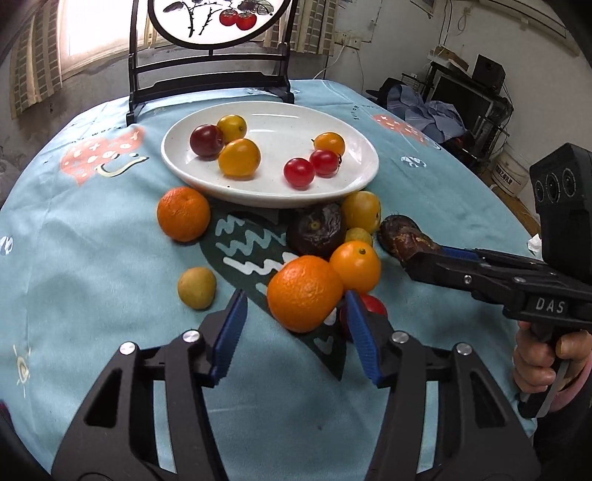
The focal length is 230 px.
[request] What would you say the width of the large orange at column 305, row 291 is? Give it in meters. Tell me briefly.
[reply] It measures about 0.04 m.
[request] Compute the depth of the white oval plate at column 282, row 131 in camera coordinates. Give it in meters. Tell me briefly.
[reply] I'd say 0.31 m.
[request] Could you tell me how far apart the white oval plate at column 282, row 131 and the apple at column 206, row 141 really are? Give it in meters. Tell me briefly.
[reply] Best guess: 0.14 m.
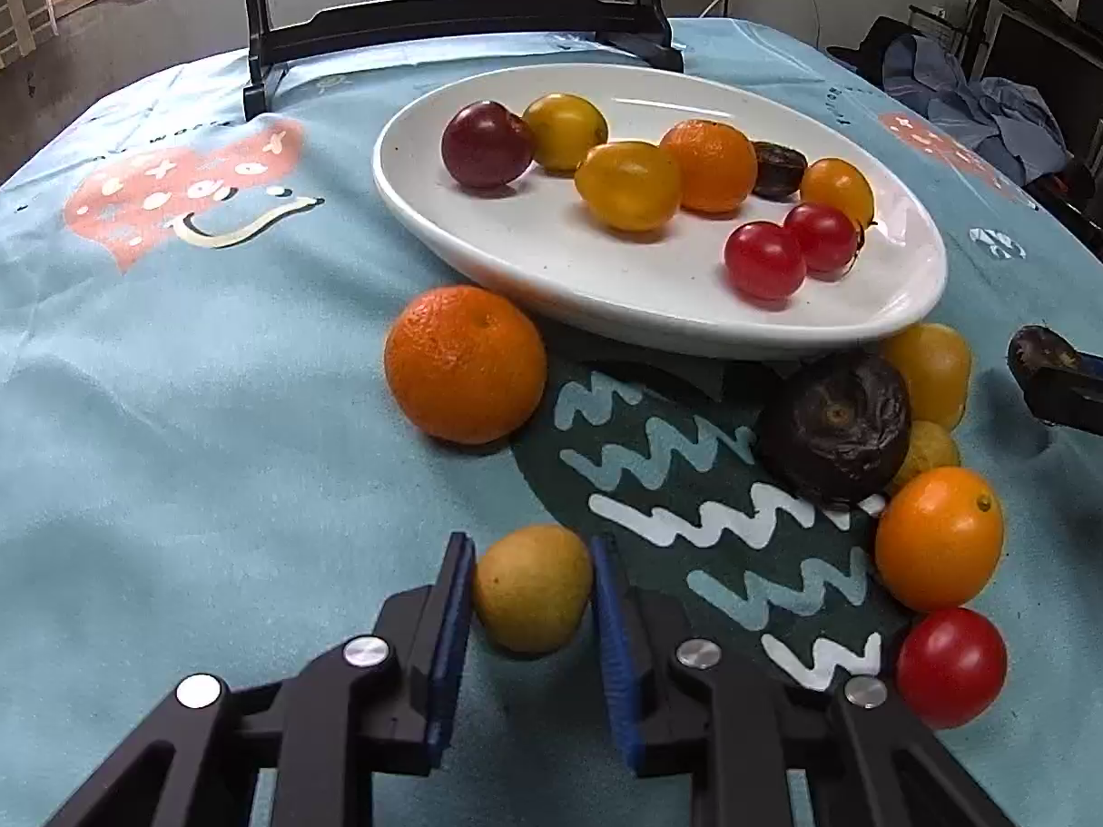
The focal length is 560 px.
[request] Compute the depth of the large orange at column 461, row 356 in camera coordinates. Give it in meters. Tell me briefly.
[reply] I'd say 0.14 m.
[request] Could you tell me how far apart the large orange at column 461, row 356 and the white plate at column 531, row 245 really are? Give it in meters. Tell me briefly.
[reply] Best guess: 0.09 m.
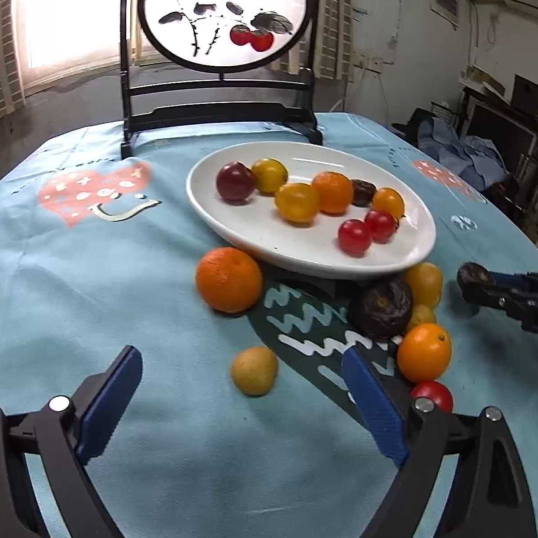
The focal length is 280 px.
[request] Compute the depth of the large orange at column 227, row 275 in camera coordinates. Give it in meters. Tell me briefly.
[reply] I'd say 0.17 m.
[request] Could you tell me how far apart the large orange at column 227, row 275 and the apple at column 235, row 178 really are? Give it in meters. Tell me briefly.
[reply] Best guess: 0.12 m.
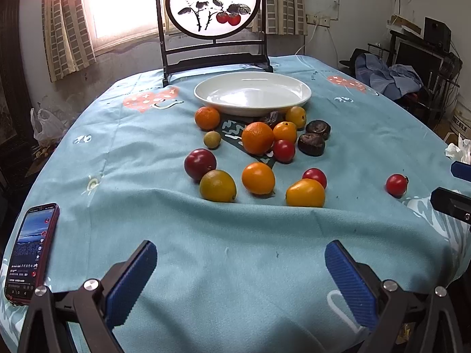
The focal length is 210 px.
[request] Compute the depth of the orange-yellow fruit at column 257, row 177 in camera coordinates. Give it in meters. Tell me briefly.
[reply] I'd say 0.23 m.
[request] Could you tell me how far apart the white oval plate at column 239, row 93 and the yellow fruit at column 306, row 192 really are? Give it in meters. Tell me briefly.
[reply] Best guess: 0.34 m.
